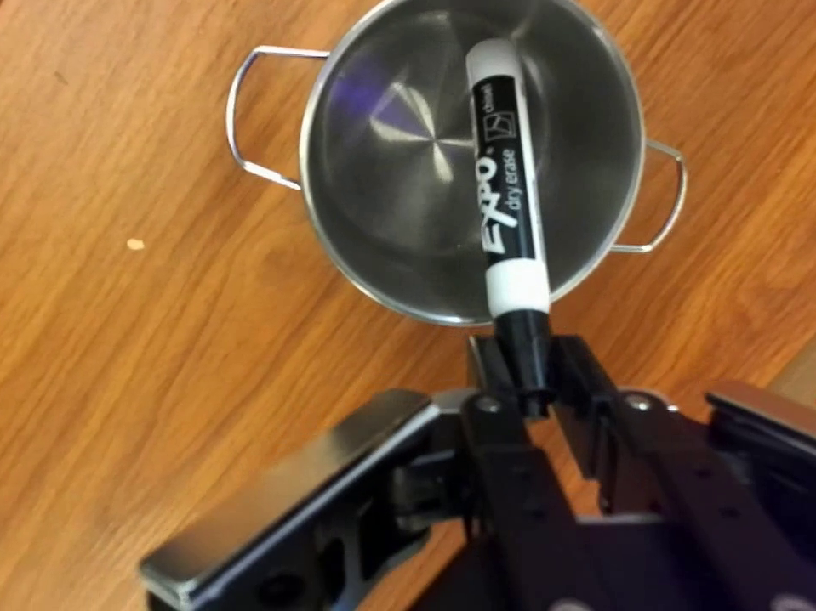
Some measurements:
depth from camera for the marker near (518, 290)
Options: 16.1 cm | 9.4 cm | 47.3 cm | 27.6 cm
16.1 cm
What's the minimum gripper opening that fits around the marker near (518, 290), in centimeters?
1.6 cm
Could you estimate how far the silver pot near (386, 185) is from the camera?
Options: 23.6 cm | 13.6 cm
23.6 cm
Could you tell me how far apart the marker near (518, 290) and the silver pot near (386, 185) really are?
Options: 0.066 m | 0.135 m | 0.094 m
0.094 m
